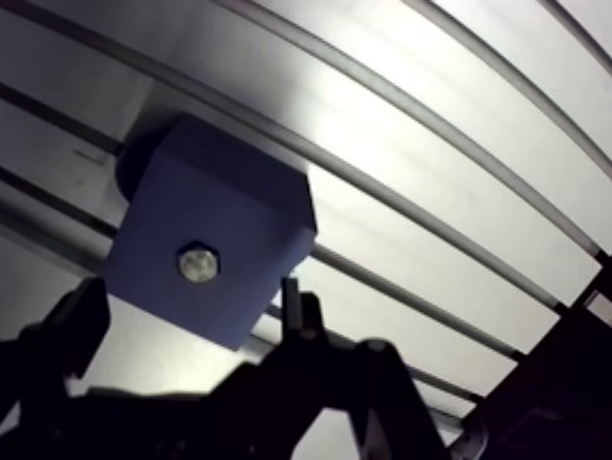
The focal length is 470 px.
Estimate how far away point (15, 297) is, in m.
0.280
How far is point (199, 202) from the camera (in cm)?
18.6
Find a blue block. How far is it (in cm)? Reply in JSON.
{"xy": [218, 195], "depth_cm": 18.6}
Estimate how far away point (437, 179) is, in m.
0.254
